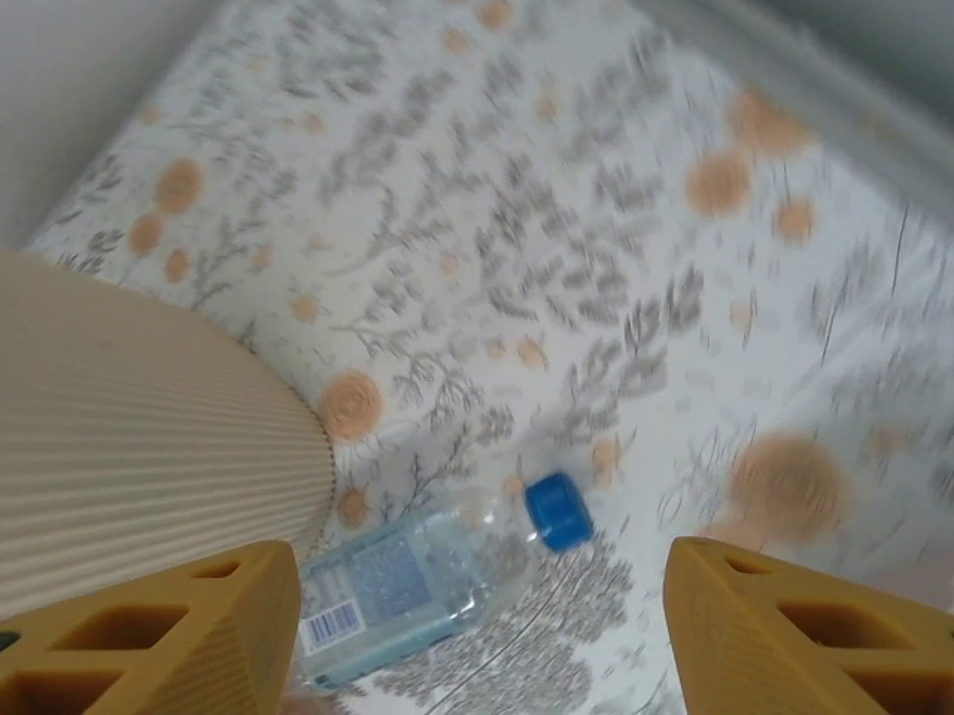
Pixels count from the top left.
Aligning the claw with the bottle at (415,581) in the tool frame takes 27 millimeters left and 123 millimeters down.
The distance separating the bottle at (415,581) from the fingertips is 168 millimeters.
